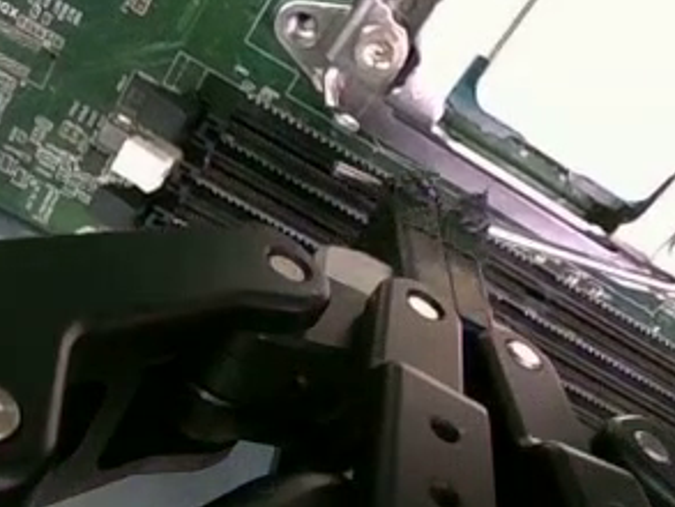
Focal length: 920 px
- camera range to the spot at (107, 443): 10.0 cm
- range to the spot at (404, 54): 15.2 cm
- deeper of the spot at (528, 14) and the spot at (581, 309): the spot at (581, 309)
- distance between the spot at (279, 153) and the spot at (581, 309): 6.8 cm
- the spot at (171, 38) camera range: 15.9 cm
